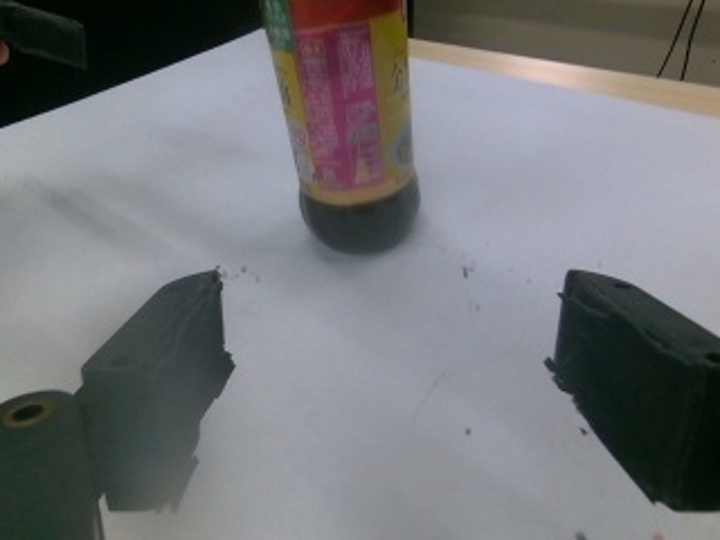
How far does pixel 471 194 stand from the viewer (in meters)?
0.30

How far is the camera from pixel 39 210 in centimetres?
33.9

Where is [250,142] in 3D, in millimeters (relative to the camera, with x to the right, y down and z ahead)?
(-86, -100, 383)

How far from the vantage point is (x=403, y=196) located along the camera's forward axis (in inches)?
9.68

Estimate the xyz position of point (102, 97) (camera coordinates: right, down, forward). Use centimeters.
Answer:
(-27.1, -18.2, 50.5)

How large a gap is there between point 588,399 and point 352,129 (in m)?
0.16

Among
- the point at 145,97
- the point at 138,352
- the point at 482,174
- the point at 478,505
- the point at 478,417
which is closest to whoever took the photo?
the point at 138,352

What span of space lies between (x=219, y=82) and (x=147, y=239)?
26.7cm

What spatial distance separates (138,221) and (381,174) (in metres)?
0.18

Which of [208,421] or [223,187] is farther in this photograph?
[223,187]

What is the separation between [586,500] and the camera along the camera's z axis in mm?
158

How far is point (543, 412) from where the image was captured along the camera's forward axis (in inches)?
7.22

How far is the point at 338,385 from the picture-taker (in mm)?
202

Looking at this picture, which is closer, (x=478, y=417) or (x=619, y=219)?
(x=478, y=417)

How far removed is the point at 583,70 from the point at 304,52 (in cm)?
36.6

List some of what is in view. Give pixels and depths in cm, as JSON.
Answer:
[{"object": "bottle", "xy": [352, 124], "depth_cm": 21.2}]

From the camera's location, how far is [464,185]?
12.01 inches

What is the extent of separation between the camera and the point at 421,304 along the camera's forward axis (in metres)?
0.23
